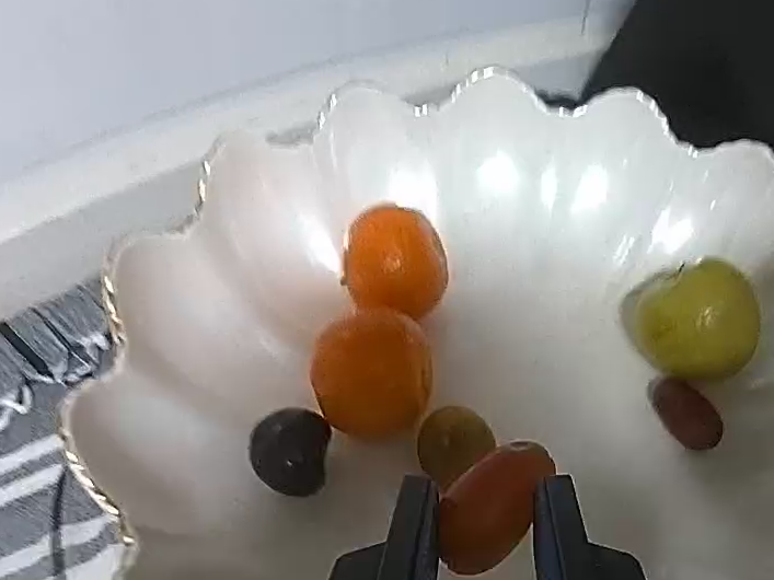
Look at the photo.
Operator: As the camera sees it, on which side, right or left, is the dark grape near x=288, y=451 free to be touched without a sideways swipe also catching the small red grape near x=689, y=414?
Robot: Left
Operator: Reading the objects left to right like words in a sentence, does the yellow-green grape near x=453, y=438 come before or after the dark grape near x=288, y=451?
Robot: After
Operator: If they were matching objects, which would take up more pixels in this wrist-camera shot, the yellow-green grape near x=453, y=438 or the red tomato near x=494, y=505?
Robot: The red tomato
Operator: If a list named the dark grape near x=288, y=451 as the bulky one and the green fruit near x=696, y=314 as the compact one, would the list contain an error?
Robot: Yes
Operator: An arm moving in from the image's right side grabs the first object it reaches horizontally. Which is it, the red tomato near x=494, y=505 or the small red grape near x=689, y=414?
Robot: The small red grape
